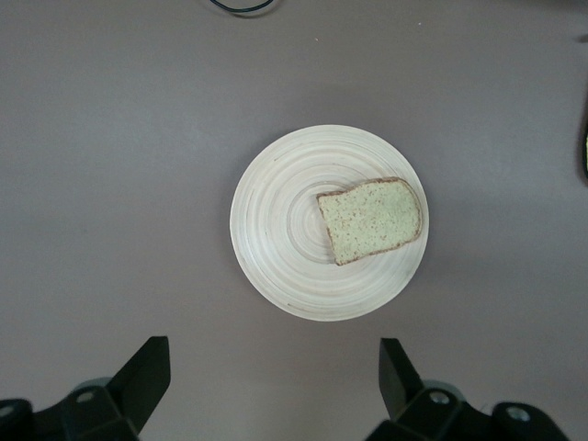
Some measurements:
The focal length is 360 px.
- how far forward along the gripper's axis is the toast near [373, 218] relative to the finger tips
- 0.380 m
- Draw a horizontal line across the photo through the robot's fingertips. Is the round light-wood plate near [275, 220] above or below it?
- above
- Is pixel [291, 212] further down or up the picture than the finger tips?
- up
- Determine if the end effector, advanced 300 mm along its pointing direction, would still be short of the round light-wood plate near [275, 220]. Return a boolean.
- true
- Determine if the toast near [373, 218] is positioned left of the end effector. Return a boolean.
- false
